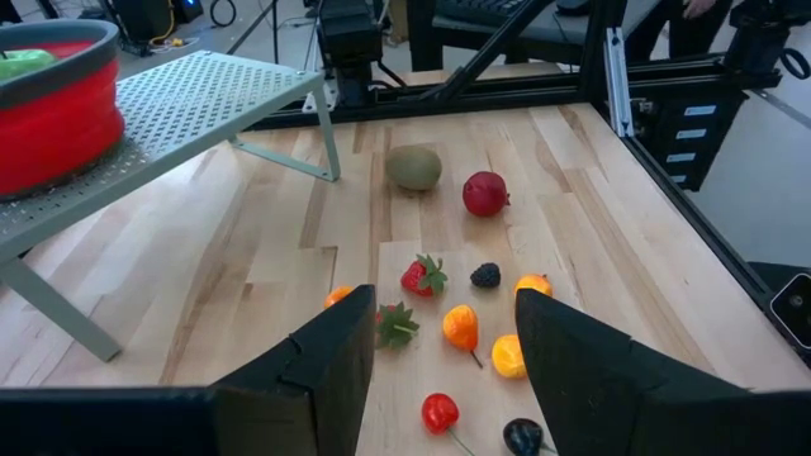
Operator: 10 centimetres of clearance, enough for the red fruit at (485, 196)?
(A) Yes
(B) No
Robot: A
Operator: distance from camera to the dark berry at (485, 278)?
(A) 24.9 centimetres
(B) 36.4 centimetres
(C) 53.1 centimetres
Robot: B
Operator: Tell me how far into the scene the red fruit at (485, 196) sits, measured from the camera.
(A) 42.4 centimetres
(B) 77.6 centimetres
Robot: A
